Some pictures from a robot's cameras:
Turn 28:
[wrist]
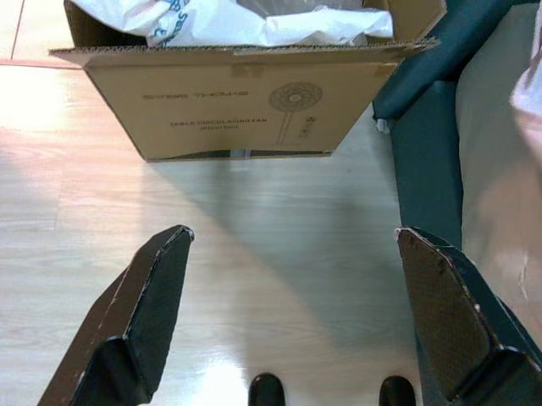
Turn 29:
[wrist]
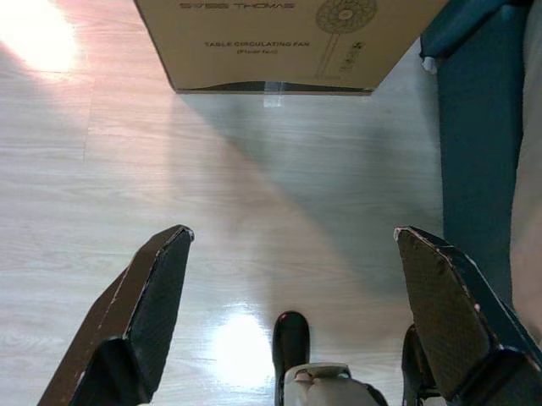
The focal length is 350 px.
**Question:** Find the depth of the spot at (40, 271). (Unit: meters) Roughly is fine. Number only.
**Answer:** 0.63

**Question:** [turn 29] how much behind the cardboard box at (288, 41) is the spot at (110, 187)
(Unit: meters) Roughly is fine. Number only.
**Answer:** 0.15

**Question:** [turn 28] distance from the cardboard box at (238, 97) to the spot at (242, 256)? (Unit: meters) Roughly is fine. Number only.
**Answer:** 0.34

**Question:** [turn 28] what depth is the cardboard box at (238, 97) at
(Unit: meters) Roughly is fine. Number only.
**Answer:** 0.50

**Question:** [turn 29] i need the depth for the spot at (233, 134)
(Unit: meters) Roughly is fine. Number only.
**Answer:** 0.71

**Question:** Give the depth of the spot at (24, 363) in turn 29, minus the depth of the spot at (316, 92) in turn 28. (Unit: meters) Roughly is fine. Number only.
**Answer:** 0.10

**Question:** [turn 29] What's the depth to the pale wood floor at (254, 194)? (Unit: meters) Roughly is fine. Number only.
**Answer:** 0.68

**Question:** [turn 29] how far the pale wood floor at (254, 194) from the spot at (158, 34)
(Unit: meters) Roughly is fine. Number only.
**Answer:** 0.32

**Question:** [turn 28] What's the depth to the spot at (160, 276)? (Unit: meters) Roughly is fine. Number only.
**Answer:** 0.08

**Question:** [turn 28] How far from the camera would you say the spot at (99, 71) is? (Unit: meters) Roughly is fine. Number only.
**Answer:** 0.42

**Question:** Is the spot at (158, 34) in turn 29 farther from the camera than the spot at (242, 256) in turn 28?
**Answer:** No.

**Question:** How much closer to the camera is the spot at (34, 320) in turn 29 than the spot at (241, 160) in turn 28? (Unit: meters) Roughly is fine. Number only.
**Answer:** 0.17

